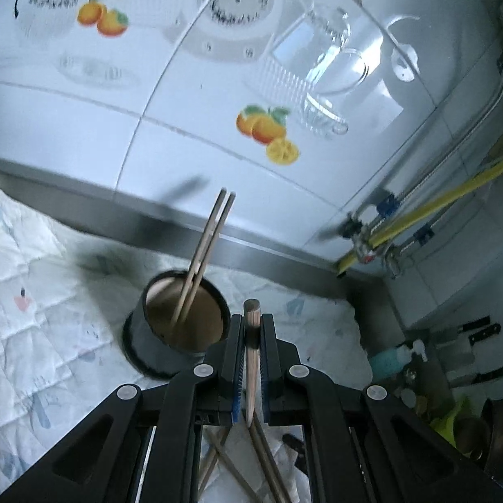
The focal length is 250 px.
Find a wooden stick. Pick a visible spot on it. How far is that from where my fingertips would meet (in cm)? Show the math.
Where the fingertips would meet: pixel (253, 321), depth ≈ 13.1 cm
Wooden stick: pixel (209, 226), depth ≈ 28.9 cm
Forward = object depth − fingertip depth = 28.9 − 13.1 = 15.8 cm
Right of the fingertips ≈ -5.2 cm
Down from the fingertips ≈ -6.7 cm
Distance = √(forward² + right² + down²) = √(15.8² + (-5.2)² + (-6.7)²) = 17.9 cm
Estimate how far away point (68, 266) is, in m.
0.293
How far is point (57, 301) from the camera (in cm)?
25.7
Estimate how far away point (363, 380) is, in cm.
46.8
